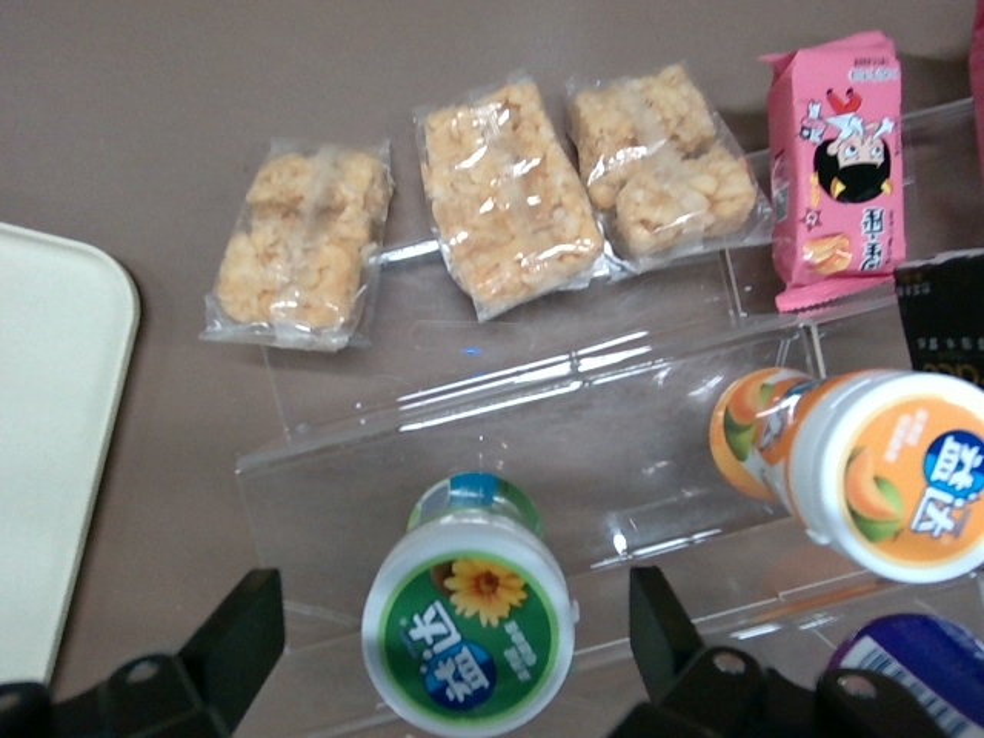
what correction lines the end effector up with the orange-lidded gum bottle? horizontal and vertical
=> 11.0 cm right; 2.8 cm up
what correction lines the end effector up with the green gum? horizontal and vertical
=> 0.2 cm right; 0.9 cm down
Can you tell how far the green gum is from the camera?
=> ~14.9 cm
